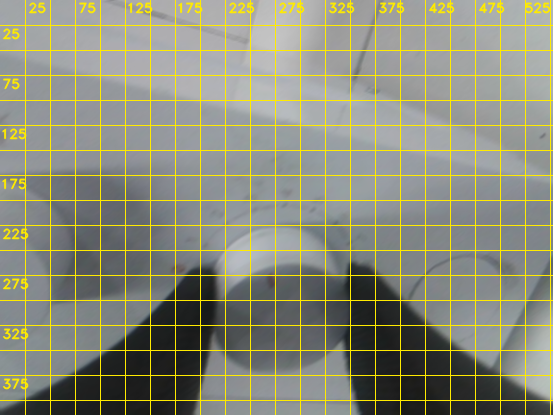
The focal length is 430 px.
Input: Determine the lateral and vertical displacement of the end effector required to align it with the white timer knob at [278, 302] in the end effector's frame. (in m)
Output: Correction is 0.000 meters to the right and 0.008 meters up.
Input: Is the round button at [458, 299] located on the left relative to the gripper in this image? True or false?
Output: false
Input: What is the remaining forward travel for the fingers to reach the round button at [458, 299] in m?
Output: Around 0.019 meters forward.
